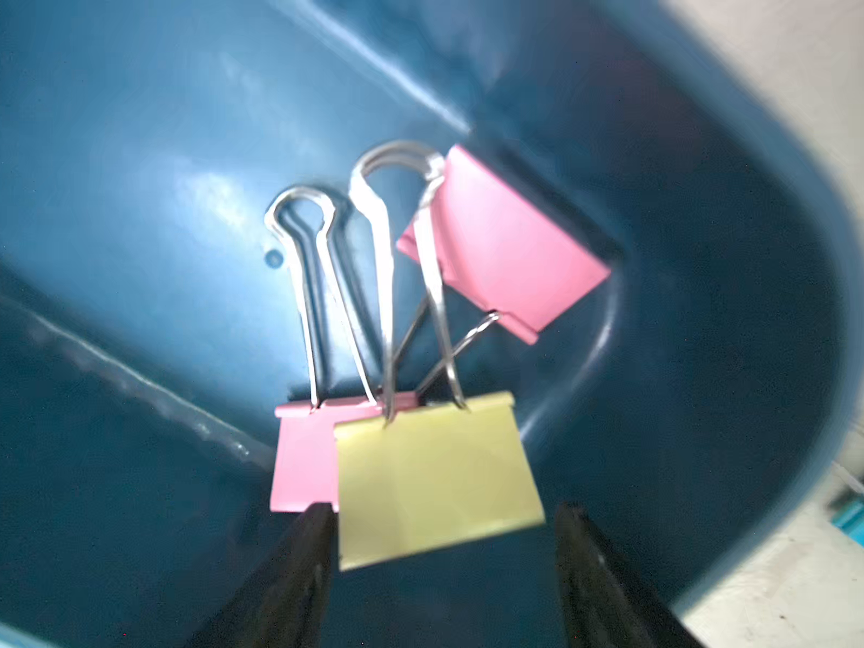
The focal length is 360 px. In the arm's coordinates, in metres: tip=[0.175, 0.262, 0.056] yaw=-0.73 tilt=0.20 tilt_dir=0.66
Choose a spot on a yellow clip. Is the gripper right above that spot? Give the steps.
Yellow clip: pixel (405, 487)
Spot straight below the gripper: (447, 529)
Gap right in the picture ≈ -0.011 m
Gap up in the picture ≈ 0.008 m
Picture right, in the arm's axes = (cos(yaw), sin(yaw)) = (cos(-0.73), sin(-0.73)) = (0.745, -0.667)
Picture up, in the arm's axes = (-sin(yaw), cos(yaw)) = (0.667, 0.745)
Move = gap right · picture right + gap up · picture up = -0.011 · (0.745, -0.667) + 0.008 · (0.667, 0.745) = (-0.003, 0.013) m
Goal = tip + move = (0.175, 0.262) + (-0.003, 0.013) = (0.172, 0.275) m
Distance to move = √((-0.003)² + 0.013²) = 0.013 m
Lined up (within 0.02 m)? 0.013 < 0.02, so yes
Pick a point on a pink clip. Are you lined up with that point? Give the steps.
Pink clip: pixel (513, 262)
Spot straight below the gripper: (447, 529)
Gap right in the picture ≈ 0.022 m
Gap up in the picture ≈ 0.061 m
Picture right, in the arm's axes = (cos(yaw), sin(yaw)) = (cos(-0.73), sin(-0.73)) = (0.745, -0.667)
Picture up, in the arm's axes = (-sin(yaw), cos(yaw)) = (0.667, 0.745)
Move = gap right · picture right + gap up · picture up = 0.022 · (0.745, -0.667) + 0.061 · (0.667, 0.745) = (0.057, 0.031) m
Goal = tip + move = (0.175, 0.262) + (0.057, 0.031) = (0.232, 0.293) m
Distance to move = √(0.057² + 0.031²) = 0.065 m
Lined up (within 0.02 m)? 0.065 ≥ 0.02, so no
